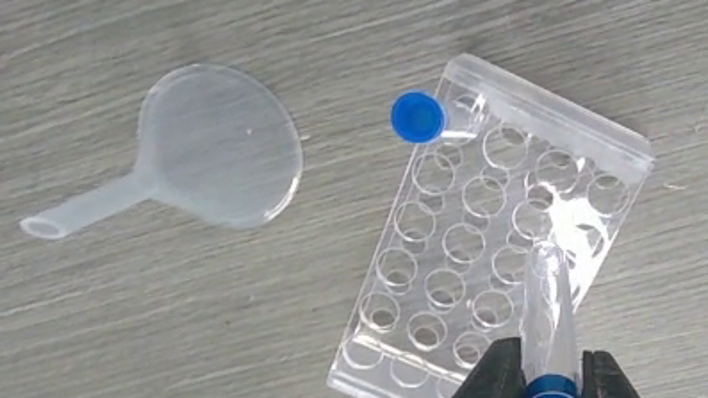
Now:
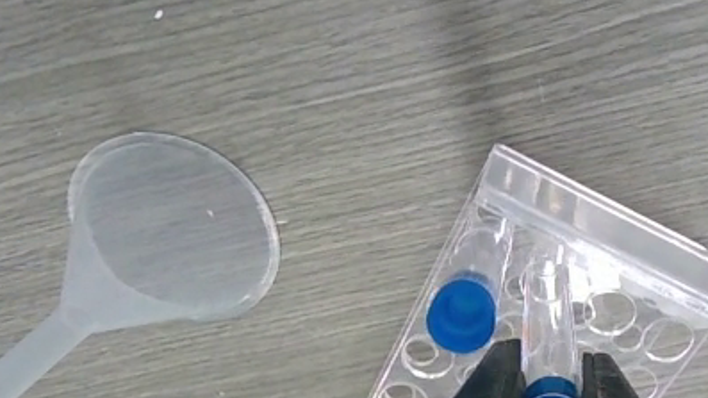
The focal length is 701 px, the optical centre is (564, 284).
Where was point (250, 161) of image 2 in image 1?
[281, 85]
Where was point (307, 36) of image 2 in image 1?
out of view
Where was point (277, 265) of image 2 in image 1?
[300, 176]
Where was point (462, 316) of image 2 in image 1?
[426, 113]
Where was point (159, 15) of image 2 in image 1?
out of view
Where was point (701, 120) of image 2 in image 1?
[635, 39]
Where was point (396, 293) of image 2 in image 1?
[396, 199]
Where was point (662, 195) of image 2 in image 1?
[608, 105]
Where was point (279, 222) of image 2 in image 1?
[302, 137]
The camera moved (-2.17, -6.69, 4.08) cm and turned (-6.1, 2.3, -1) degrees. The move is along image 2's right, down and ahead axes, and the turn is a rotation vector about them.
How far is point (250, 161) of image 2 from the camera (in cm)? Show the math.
Same point in image 1: (281, 85)
Lens distortion: small
With the camera's turn undone = (281, 85) rotated by (6.1, -2.3, 1) degrees = (241, -8)
Shift in y = -8 - 161 = -169 px
Pixels from centre = -8 - 284 = -292 px
Depth = (focal length * move down - pixels from centre * move ahead) / shift = (701 * (-6.69) - (-292) * 4.08) / (-169) = (-4689.69 - (-1191.36)) / (-169) = -3498.33 / (-169) = 20.7 cm
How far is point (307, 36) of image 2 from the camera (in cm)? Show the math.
Same point in image 1: out of view, so can't triangulate
Depth by eye: about 18.9 cm
